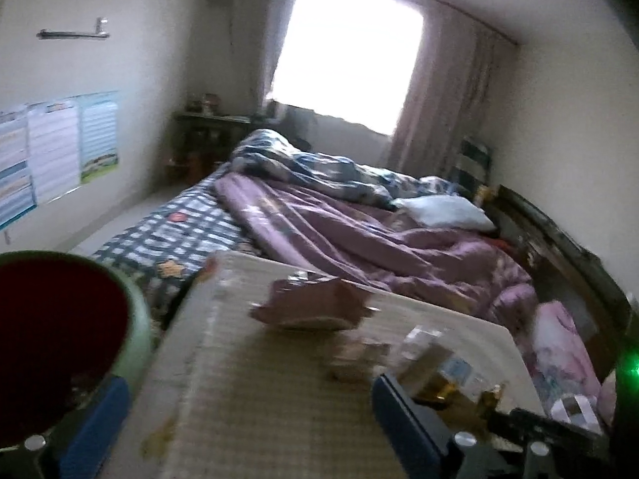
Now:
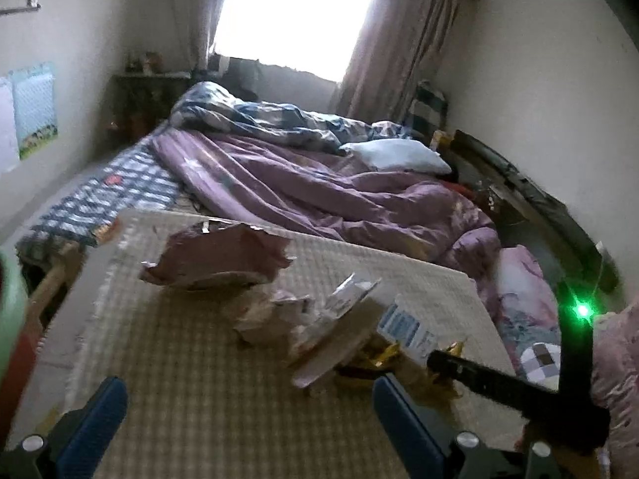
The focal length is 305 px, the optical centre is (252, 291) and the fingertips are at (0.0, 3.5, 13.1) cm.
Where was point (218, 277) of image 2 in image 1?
[316, 321]
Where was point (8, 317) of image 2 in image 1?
[141, 335]
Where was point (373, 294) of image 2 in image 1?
[440, 341]
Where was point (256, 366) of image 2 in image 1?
[343, 396]
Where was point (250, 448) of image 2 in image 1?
[340, 462]
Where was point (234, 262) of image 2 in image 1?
[328, 309]
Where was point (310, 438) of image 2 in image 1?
[387, 456]
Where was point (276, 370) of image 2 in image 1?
[359, 400]
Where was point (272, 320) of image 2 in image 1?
[361, 359]
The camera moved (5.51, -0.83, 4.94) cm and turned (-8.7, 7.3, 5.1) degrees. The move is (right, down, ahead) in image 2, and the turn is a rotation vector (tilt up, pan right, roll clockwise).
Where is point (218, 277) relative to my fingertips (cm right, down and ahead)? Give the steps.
Same point in image 1: (316, 321)
Lens distortion: small
Corrected for the turn = (316, 321) rotated by (8.7, -7.3, -5.1) degrees = (276, 270)
Shift in x = 276 - 218 = 58 px
Pixels from centre = 276 - 252 = 24 px
Depth = (focal length * move right - pixels from centre * move ahead) / shift = (305 * 5.51 - 24 * 4.94) / 58 = (1680.55 - 118.56) / 58 = 1561.99 / 58 = 26.9 cm
Right of the camera = (x - centre x) * depth / focal length = (218 - 252) * 26.9 / 305 = -3.0 cm
Down from the camera = (y - centre y) * depth / focal length = (277 - 291) * 26.9 / 305 = -1.2 cm
Offset = (right, down, depth) - fingertips = (-3.0, -1.2, 26.9) - (0.0, 3.5, 13.1) = (-3.0, -4.7, 13.8) cm
Between the fingers? no
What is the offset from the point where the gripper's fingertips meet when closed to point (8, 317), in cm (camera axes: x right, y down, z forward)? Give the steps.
Same point in image 1: (141, 335)
Lens distortion: too large to triangulate
Depth by eye: about 15.3 cm
Right of the camera: about -16.2 cm
Down from the camera: about 1.7 cm
Offset = (right, down, depth) - fingertips = (-16.2, 1.7, 15.3) - (0.0, 3.5, 13.1) = (-16.2, -1.8, 2.2) cm
Between the fingers? no
